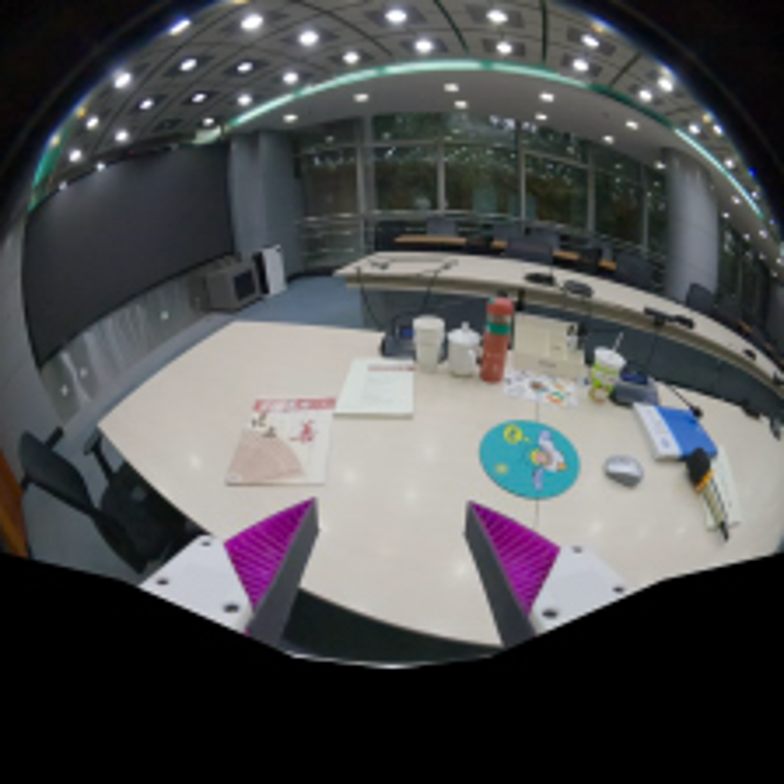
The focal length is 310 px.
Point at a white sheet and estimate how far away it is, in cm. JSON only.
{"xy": [376, 390], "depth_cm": 77.3}
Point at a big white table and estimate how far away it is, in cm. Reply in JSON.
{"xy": [386, 474], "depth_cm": 56.0}
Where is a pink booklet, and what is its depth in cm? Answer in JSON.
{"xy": [285, 439], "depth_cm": 64.3}
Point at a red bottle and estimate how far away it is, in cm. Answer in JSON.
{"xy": [498, 337], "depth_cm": 72.8}
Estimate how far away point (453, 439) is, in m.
0.631
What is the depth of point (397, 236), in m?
3.971
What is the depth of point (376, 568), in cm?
40.2
